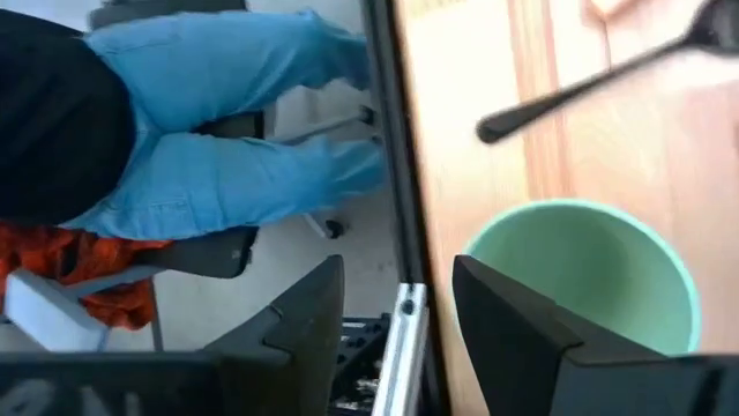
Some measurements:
Query: Suppose the picture is rotated 270 degrees clockwise. Is the pale green cup then in the top or bottom half?
Result: Top.
Query: Pushed sideways the short way to the frame's border, which border does the pale green cup hit, right or left?
Result: Right.
